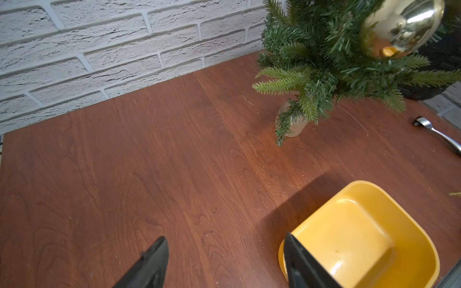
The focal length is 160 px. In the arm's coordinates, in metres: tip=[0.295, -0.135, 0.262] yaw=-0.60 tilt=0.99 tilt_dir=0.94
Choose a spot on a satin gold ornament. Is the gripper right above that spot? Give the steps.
Satin gold ornament: at (402, 25)
Going straight down, the gripper lands at: (222, 245)
Error right in the picture ≈ 0.158 m
Error up in the picture ≈ 0.157 m
Picture right, in the arm's axes = (cos(yaw), sin(yaw)) = (cos(-0.60), sin(-0.60)) = (0.825, -0.565)
Picture up, in the arm's axes = (-sin(yaw), cos(yaw)) = (0.565, 0.825)
Move = error right × picture right + error up × picture up = 0.158 × (0.825, -0.565) + 0.157 × (0.565, 0.825) = (0.219, 0.040) m
Target = tip + move = (0.295, -0.135) + (0.219, 0.040) = (0.514, -0.095) m
Distance to move = √(0.219² + 0.040²) = 0.223 m
Lined up (within 0.02 m)? 0.223 ≥ 0.02, so no
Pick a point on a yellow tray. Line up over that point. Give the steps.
Yellow tray: at (360, 235)
Going straight down, the gripper lands at: (222, 245)
Error right in the picture ≈ 0.282 m
Error up in the picture ≈ 0.015 m
Picture right, in the arm's axes = (cos(yaw), sin(yaw)) = (cos(-0.60), sin(-0.60)) = (0.825, -0.565)
Picture up, in the arm's axes = (-sin(yaw), cos(yaw)) = (0.565, 0.825)
Move = error right × picture right + error up × picture up = 0.282 × (0.825, -0.565) + 0.015 × (0.565, 0.825) = (0.241, -0.147) m
Target = tip + move = (0.295, -0.135) + (0.241, -0.147) = (0.536, -0.282) m
Distance to move = √(0.241² + (-0.147)²) = 0.282 m
Lined up to begin with (within 0.02 m)? 0.282 ≥ 0.02, so no
